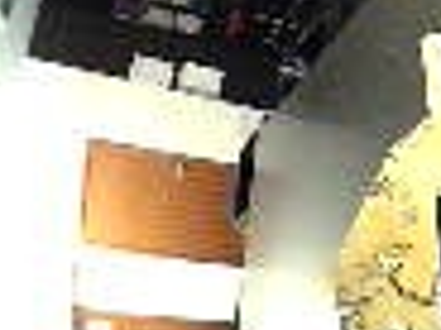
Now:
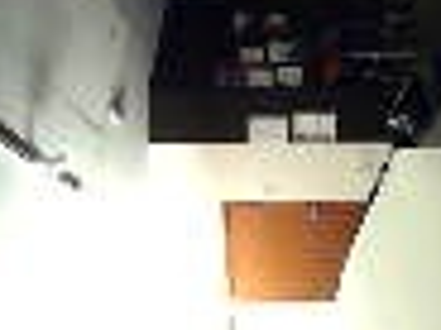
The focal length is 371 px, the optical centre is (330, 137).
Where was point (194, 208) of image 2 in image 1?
[58, 136]
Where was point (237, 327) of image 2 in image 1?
[80, 274]
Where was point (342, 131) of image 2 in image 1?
[225, 90]
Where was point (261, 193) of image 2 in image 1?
[130, 136]
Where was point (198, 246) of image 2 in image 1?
[56, 180]
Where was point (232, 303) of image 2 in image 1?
[80, 248]
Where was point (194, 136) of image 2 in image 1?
[74, 59]
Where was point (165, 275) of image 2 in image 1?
[14, 204]
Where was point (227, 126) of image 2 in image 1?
[111, 58]
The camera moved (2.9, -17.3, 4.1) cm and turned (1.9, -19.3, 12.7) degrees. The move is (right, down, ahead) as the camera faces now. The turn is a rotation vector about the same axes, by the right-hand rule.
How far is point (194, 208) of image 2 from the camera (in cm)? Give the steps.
Same point in image 1: (58, 136)
Lens distortion: too large to triangulate
Depth ~ 383.7 cm
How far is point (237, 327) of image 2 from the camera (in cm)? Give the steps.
Same point in image 1: (80, 274)
Lens distortion: too large to triangulate
Depth ~ 392.5 cm
